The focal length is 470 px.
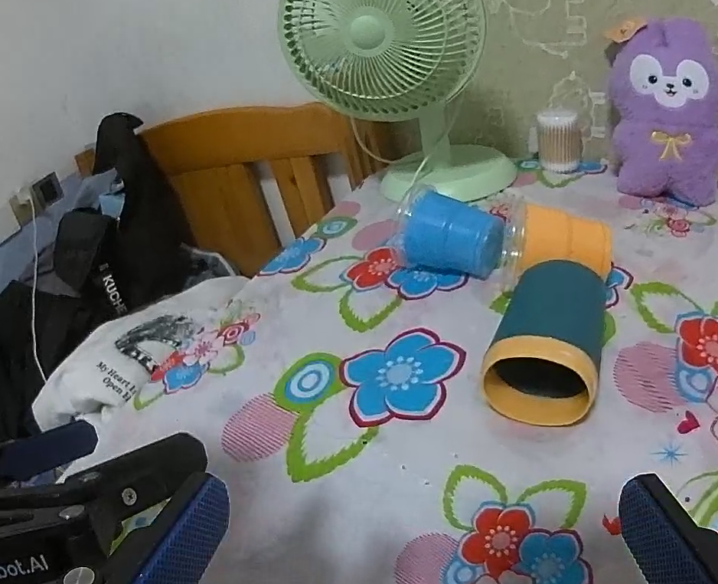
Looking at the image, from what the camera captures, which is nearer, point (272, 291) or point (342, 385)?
point (342, 385)

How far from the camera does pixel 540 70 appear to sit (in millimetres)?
540

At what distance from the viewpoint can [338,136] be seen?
2.344 feet

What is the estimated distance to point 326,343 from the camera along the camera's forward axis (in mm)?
371

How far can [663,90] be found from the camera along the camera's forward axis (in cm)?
40.0

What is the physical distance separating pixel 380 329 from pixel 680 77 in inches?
16.67

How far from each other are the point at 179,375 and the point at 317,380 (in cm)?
13.7

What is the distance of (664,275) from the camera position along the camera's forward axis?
0.340 meters

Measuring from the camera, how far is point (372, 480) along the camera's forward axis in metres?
0.256

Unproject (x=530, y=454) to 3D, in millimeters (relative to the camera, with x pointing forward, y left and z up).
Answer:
(242, -96, -91)

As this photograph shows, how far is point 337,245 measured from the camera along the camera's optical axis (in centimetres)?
51.0

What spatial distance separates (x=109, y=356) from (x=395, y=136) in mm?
524

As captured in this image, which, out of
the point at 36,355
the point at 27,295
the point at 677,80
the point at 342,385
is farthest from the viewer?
the point at 27,295

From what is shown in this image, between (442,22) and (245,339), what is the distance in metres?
0.343

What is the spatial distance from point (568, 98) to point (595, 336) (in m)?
0.432

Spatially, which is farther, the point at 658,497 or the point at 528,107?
the point at 528,107

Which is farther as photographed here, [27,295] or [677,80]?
[27,295]

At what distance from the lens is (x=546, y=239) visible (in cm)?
32.4

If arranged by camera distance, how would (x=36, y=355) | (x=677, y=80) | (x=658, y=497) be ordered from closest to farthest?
(x=658, y=497), (x=677, y=80), (x=36, y=355)

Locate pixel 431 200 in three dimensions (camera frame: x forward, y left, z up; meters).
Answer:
(0.394, -0.060, 0.079)

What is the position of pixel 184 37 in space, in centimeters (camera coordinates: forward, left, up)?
(79.0, 35.5, 50.3)

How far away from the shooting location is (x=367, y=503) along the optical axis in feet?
0.802

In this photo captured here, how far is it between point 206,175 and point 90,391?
546mm
